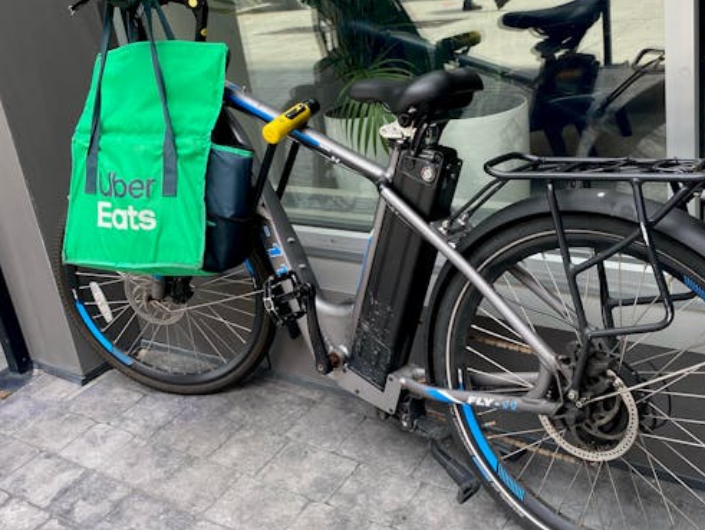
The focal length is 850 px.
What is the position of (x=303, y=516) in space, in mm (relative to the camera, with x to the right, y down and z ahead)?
(-140, 719, 2476)

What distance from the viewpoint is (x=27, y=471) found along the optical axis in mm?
2861

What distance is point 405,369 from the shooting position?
7.96 feet

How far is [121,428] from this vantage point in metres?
3.03

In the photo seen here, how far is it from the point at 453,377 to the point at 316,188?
1.08 m

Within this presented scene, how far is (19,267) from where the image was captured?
3285mm

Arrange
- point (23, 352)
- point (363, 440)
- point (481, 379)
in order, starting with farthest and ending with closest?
point (23, 352) → point (363, 440) → point (481, 379)

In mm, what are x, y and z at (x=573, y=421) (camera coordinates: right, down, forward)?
(535, 378, 2084)

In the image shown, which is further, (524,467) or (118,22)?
(118,22)

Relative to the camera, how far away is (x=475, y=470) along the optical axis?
2356 millimetres

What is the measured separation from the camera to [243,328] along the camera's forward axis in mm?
3175

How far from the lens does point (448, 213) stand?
7.31 feet

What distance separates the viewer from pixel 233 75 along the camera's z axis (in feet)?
9.67

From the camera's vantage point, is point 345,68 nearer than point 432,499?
No

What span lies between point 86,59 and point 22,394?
1.33 metres

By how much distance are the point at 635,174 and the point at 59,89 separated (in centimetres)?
209

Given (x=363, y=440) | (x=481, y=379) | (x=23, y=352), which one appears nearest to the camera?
(x=481, y=379)

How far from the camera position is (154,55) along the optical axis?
2451mm

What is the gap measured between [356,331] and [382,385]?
0.17 m

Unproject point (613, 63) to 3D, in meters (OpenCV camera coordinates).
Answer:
(0.74, -0.57, 2.39)

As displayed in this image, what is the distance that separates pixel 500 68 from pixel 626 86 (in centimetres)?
41

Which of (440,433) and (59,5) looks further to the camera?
(59,5)

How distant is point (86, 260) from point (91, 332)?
2.20 feet
